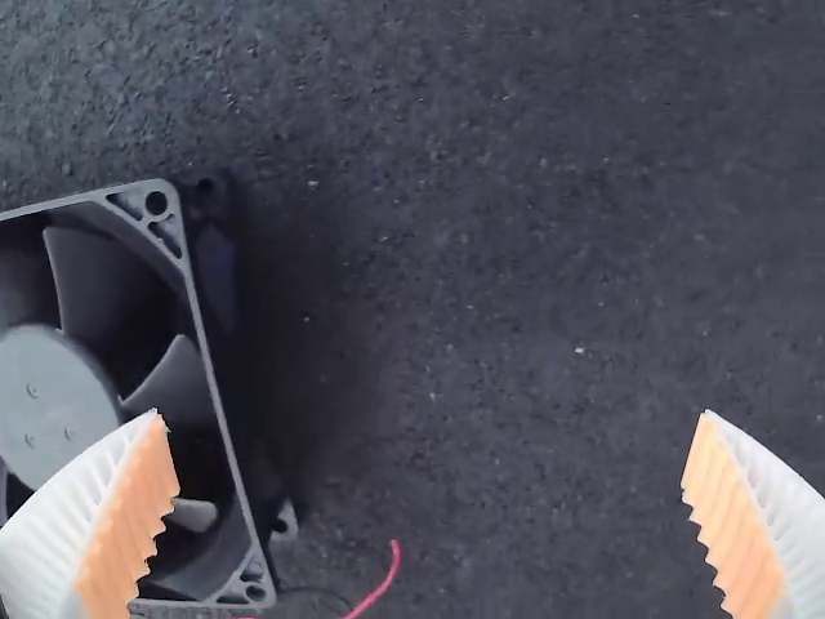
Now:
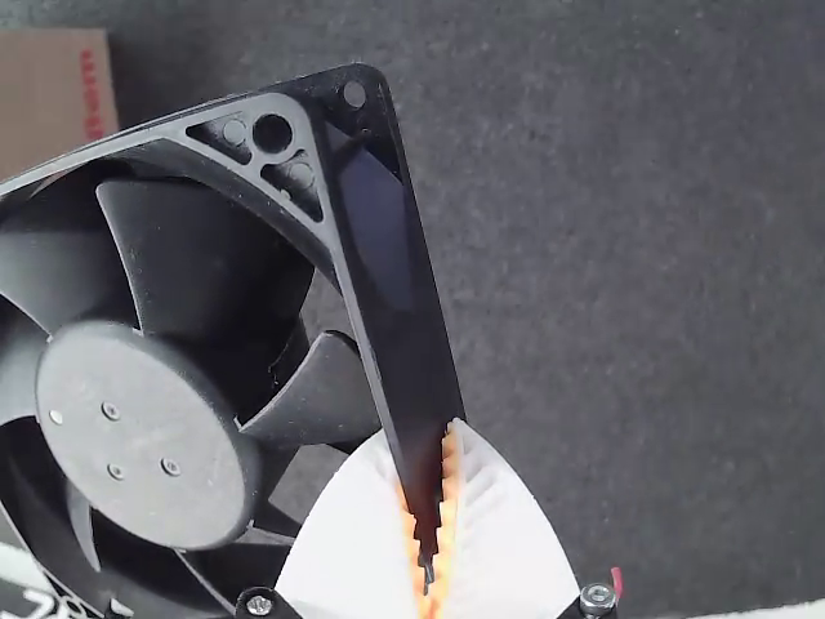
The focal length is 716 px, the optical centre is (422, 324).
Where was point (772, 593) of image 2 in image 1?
out of view
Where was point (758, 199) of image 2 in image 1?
[445, 551]
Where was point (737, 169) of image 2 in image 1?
[410, 518]
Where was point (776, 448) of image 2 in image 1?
out of view
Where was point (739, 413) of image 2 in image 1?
out of view
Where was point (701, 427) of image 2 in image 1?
out of view
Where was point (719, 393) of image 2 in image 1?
out of view
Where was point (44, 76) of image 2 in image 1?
out of view
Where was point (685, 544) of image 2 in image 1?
out of view
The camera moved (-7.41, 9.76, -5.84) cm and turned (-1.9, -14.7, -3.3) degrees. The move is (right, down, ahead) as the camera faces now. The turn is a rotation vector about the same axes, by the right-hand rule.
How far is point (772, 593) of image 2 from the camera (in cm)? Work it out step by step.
Match in image 1: out of view, so can't triangulate
Depth: about 26.5 cm
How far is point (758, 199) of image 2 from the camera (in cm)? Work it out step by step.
Match in image 1: (445, 551)
Lens distortion: too large to triangulate
Depth: about 22.4 cm
